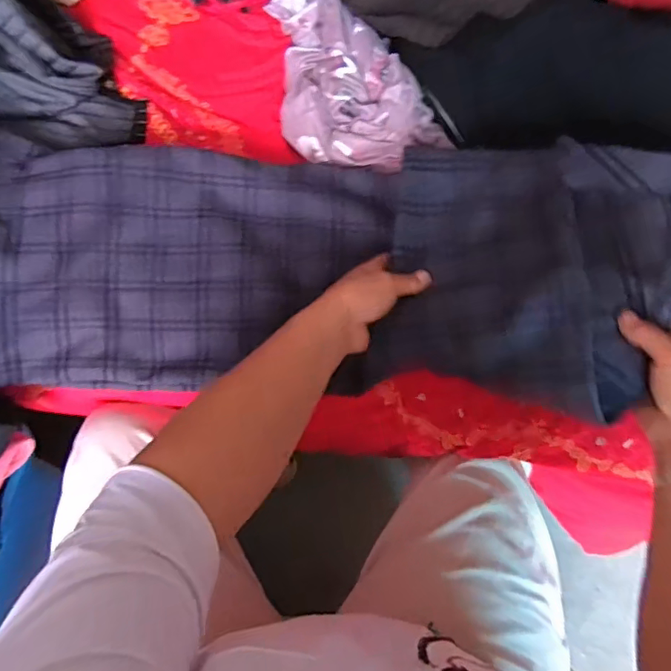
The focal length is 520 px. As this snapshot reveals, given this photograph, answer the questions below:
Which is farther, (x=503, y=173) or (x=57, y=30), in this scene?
(x=57, y=30)

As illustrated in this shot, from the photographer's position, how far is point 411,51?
64.3cm

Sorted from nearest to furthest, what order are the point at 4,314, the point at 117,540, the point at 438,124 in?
the point at 117,540, the point at 4,314, the point at 438,124

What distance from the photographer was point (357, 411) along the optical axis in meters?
0.528

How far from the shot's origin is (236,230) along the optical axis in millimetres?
535

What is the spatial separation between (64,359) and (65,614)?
328mm

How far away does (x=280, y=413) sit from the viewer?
0.364 meters

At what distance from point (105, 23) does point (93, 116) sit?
0.190m

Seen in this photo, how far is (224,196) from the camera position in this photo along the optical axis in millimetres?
537

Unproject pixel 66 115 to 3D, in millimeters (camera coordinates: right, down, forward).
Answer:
(-314, -257, 584)

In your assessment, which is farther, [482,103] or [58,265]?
[482,103]

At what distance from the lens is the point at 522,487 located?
569mm

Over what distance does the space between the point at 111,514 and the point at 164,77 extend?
567 millimetres

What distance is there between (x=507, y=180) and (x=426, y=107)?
5.95 inches

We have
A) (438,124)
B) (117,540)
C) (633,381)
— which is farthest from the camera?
(438,124)

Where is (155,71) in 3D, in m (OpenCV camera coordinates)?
(-0.234, -0.343, 0.649)

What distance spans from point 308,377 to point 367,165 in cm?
27.5

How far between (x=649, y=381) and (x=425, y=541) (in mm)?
278

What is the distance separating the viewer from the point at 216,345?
1.707 feet

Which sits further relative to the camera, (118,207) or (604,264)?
(118,207)

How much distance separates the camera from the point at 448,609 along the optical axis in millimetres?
530

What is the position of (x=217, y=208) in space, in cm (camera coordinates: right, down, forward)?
(-12.4, -13.4, 53.7)

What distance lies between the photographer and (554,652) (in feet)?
1.712
